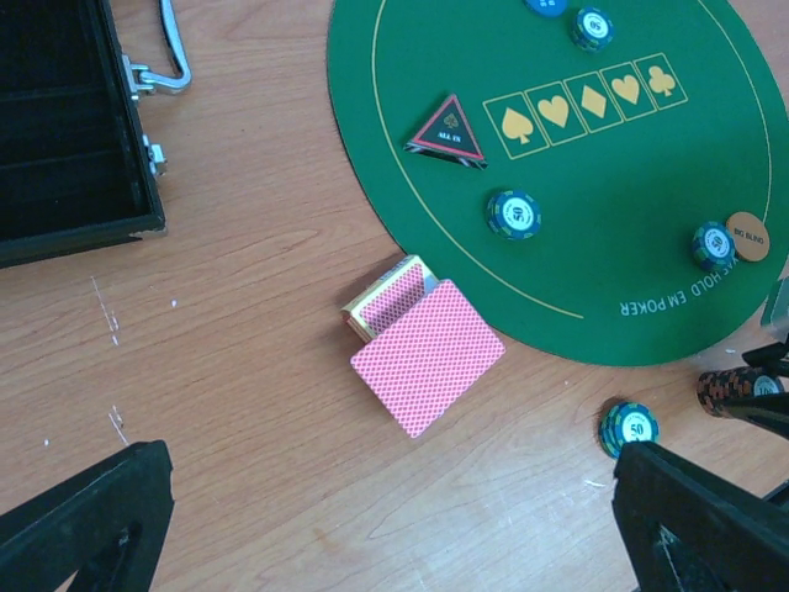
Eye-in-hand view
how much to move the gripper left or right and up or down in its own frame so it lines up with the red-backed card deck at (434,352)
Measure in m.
0.027 m right / 0.092 m down
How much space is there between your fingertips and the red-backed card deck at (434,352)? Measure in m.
0.221 m
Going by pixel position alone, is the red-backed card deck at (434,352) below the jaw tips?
no
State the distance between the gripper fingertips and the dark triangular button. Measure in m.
0.326 m
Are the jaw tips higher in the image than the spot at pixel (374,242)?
no
